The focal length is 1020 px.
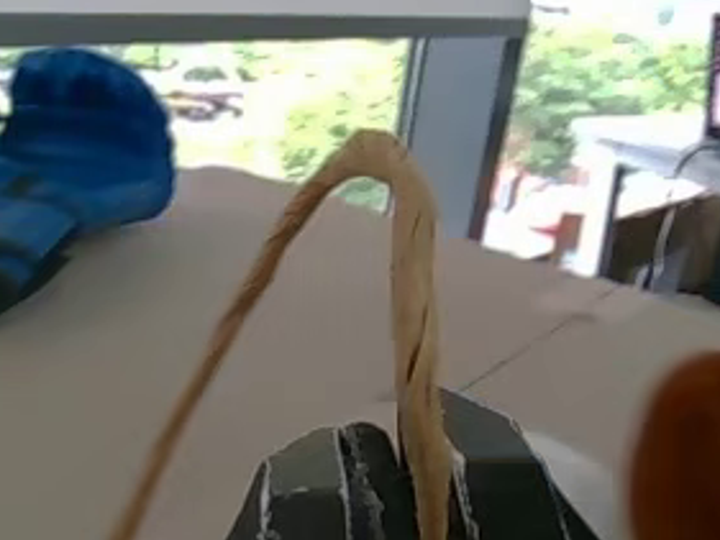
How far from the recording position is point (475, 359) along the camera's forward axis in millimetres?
557

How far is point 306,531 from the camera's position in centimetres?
6.9

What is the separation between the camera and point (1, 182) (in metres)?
0.588

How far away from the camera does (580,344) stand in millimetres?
601

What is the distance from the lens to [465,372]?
0.539 m

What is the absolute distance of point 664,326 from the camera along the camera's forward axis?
2.132 feet

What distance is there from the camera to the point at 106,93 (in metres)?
0.666
